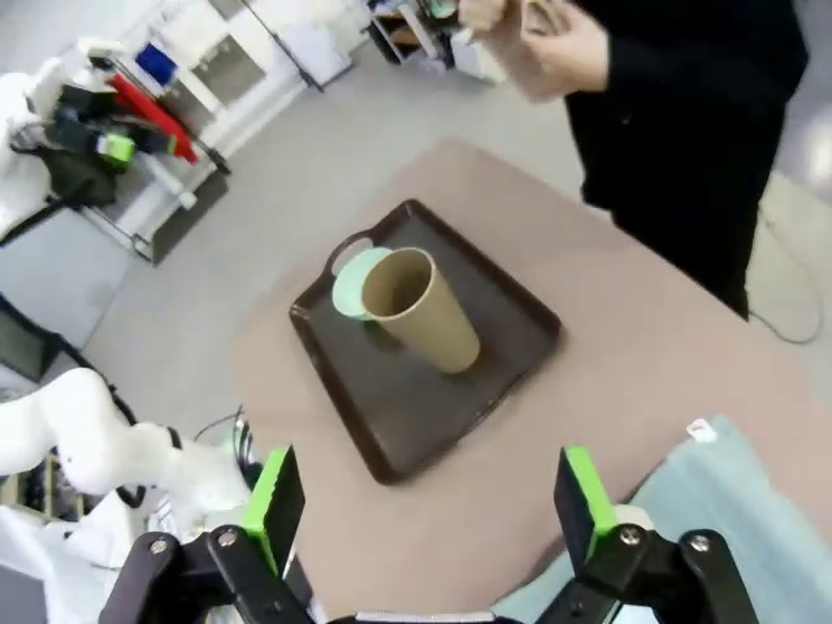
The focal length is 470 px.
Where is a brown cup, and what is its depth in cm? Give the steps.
Pixel: (420, 324)
Edges: (390, 333), (453, 296)
Size in pixels = √((453 - 390)² + (333 - 296)²) = 73 px
Real size ≈ 7.5 cm
Distance from the camera = focal length · real size / size in pixels = 470 · 7.5 / 73 = 48.3 cm
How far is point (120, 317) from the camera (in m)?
3.374
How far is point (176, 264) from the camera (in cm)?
323.0
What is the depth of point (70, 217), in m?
3.127
